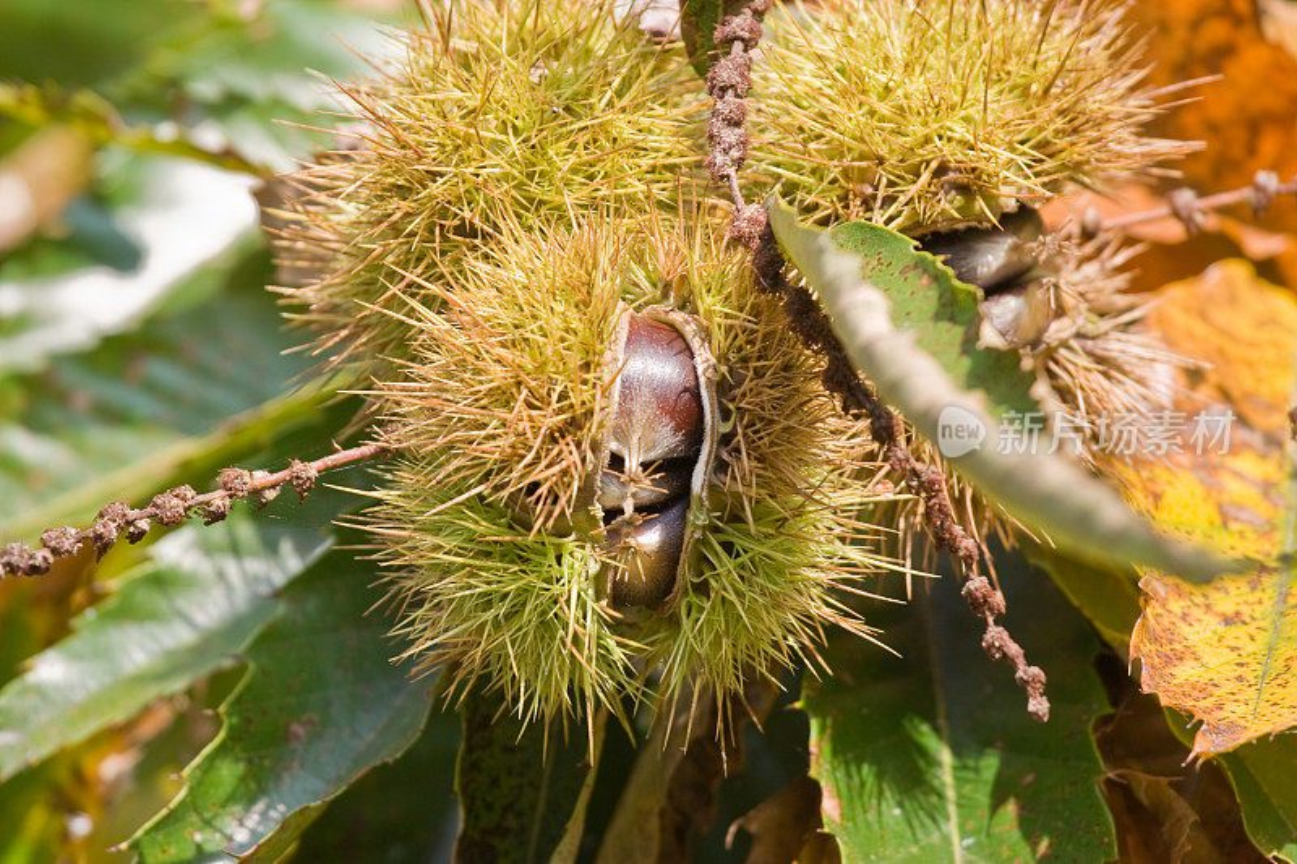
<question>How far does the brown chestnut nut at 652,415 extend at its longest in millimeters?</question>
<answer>26</answer>
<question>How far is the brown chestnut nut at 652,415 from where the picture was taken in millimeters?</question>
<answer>241</answer>
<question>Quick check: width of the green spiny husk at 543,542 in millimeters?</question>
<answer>69</answer>
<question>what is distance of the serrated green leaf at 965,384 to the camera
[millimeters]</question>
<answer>199</answer>
